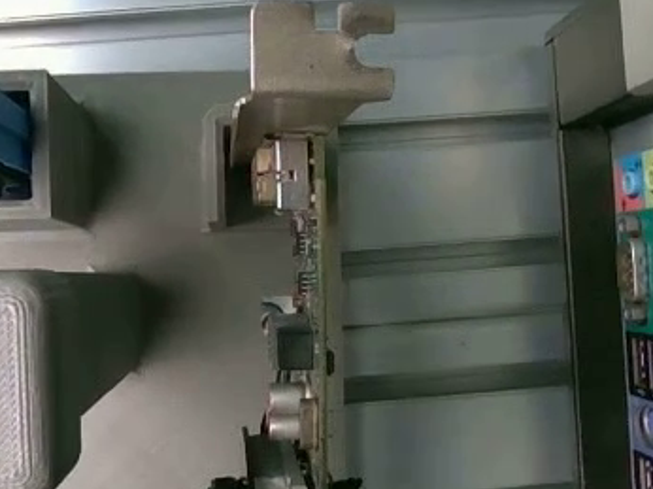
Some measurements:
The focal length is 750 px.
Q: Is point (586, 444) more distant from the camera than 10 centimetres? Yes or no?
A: Yes.
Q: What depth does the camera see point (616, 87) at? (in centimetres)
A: Point (616, 87) is at a depth of 19.5 centimetres.
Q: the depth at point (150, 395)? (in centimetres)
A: The depth of point (150, 395) is 22.4 centimetres.
